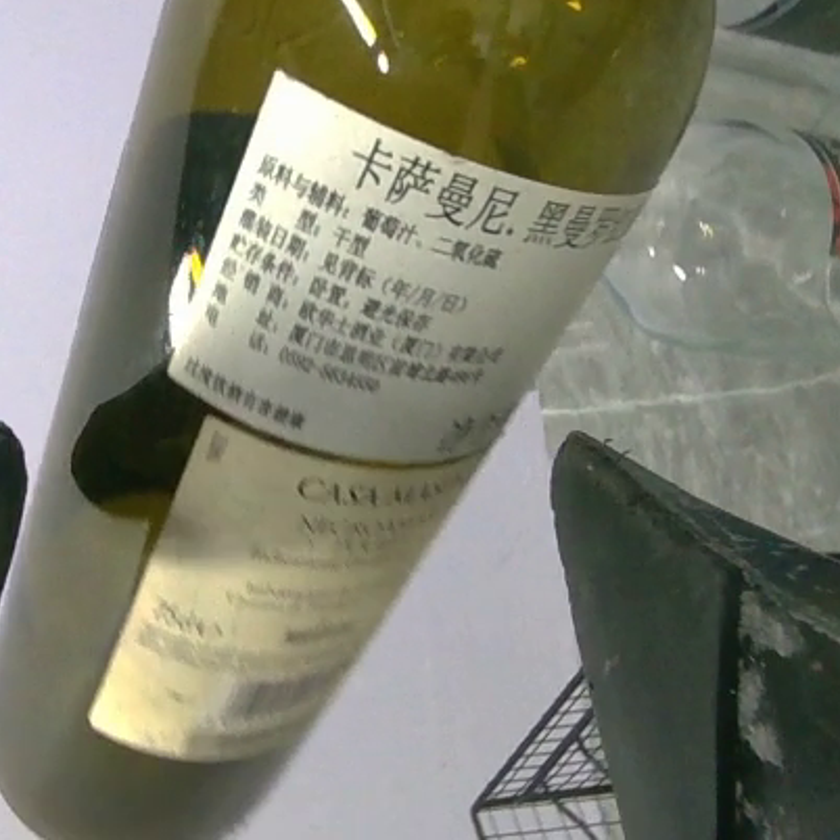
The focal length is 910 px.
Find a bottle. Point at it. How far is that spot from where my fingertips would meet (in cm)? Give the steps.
Where the fingertips would meet: pixel (286, 450), depth ≈ 14.9 cm
Bottle: pixel (433, 40), depth ≈ 9.4 cm
Forward = object depth − fingertip depth = 9.4 − 14.9 = -5.5 cm
Right of the fingertips ≈ 1.8 cm
Down from the fingertips ≈ -4.9 cm
Distance = √(forward² + right² + down²) = √((-5.5)² + 1.8² + (-4.9)²) = 7.6 cm
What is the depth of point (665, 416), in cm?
55.6
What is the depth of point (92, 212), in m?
0.637
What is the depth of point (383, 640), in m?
0.586
